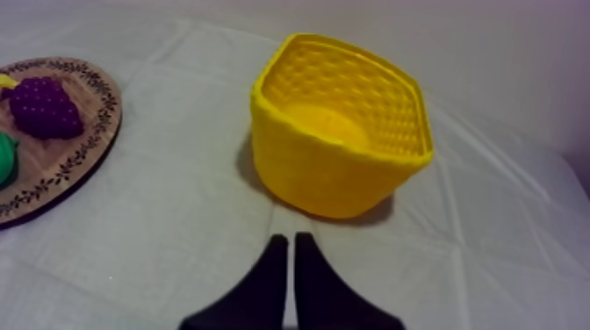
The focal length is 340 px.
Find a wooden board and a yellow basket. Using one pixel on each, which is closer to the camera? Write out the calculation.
Wooden board: pixel (58, 161), depth ≈ 28.5 cm
Yellow basket: pixel (355, 125), depth ≈ 47.5 cm
Compare the depths: 28.5 < 47.5
Closer to the camera: wooden board
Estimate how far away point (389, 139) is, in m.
0.417
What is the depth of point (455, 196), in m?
0.439
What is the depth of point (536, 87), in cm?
61.1
